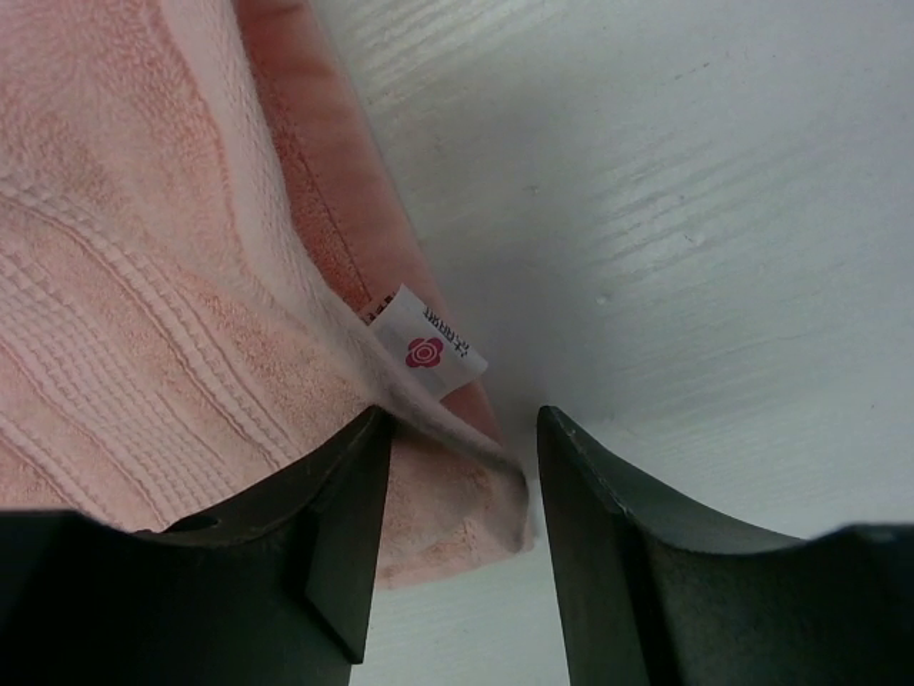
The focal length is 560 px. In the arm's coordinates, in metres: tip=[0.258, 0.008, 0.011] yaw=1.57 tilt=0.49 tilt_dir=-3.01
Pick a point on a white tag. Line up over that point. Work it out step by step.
White tag: pixel (414, 335)
Where the gripper would land: (463, 419)
Offset right in the image ≈ -0.010 m
Offset up in the image ≈ 0.026 m
Image right, in the arm's axes = (cos(yaw), sin(yaw)) = (cos(1.57), sin(1.57)) = (0.001, 1.000)
Image up, in the arm's axes = (-sin(yaw), cos(yaw)) = (-1.000, 0.001)
Move = offset right × image right + offset up × image up = -0.010 × (0.001, 1.000) + 0.026 × (-1.000, 0.001) = (-0.026, -0.010) m
New position = tip + move = (0.258, 0.008) + (-0.026, -0.010) = (0.232, -0.002) m
Distance to move = √((-0.026)² + (-0.010)²) = 0.028 m
Lined up already (within 0.02 m)? 0.028 ≥ 0.02, so no
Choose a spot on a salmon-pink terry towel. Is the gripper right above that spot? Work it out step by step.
Salmon-pink terry towel: pixel (189, 157)
Where the gripper would land: (463, 419)
Offset right in the image ≈ -0.058 m
Offset up in the image ≈ 0.066 m
Image right, in the arm's axes = (cos(yaw), sin(yaw)) = (cos(1.57), sin(1.57)) = (0.001, 1.000)
Image up, in the arm's axes = (-sin(yaw), cos(yaw)) = (-1.000, 0.001)
Move = offset right × image right + offset up × image up = -0.058 × (0.001, 1.000) + 0.066 × (-1.000, 0.001) = (-0.066, -0.058) m
New position = tip + move = (0.258, 0.008) + (-0.066, -0.058) = (0.192, -0.050) m
Distance to move = √((-0.066)² + (-0.058)²) = 0.088 m
Lined up (within 0.02 m)? 0.088 ≥ 0.02, so no
